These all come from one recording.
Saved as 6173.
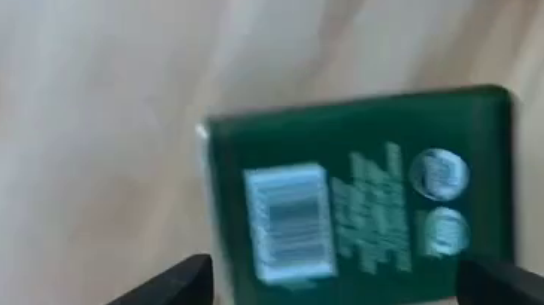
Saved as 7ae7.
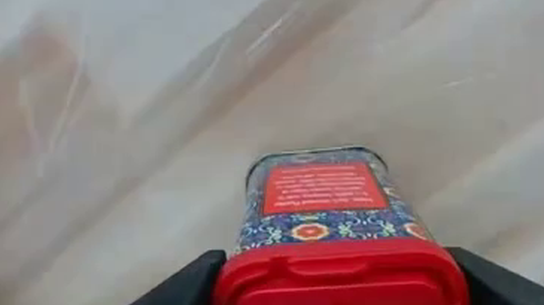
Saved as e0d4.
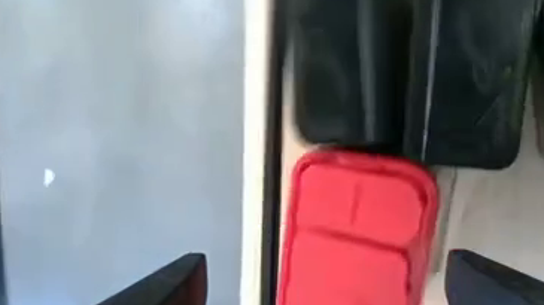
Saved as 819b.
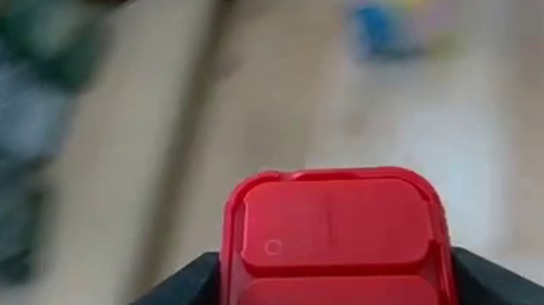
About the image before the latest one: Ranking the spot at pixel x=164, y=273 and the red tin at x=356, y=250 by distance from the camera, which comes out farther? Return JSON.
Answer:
{"value": "red tin at x=356, y=250"}
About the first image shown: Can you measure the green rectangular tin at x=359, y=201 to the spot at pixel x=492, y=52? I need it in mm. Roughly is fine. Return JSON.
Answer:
{"value_mm": 73}
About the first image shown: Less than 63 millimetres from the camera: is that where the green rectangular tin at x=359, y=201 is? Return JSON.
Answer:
{"value": false}
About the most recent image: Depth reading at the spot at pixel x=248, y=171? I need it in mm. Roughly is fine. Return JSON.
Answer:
{"value_mm": 295}
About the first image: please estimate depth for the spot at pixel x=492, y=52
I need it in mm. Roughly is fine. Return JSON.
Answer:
{"value_mm": 156}
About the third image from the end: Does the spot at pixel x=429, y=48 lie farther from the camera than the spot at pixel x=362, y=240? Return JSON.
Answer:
{"value": true}
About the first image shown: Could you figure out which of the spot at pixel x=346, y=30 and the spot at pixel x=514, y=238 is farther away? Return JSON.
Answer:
{"value": "spot at pixel x=346, y=30"}
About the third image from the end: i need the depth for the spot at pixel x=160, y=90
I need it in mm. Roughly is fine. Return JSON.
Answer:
{"value_mm": 168}
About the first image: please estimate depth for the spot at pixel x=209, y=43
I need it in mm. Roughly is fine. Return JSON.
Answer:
{"value_mm": 150}
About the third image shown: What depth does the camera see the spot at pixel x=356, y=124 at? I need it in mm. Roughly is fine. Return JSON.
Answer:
{"value_mm": 136}
